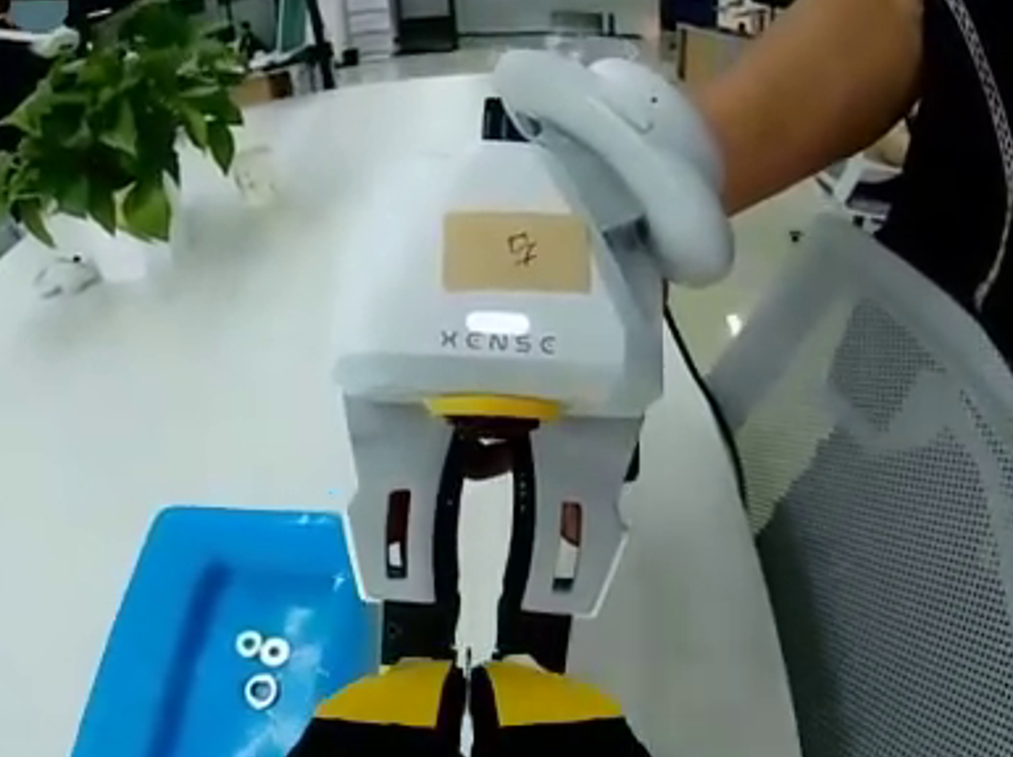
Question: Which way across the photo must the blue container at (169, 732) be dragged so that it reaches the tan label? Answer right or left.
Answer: right

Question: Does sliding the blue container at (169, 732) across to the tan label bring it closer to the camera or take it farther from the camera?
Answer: closer

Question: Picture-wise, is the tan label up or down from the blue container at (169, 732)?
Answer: up

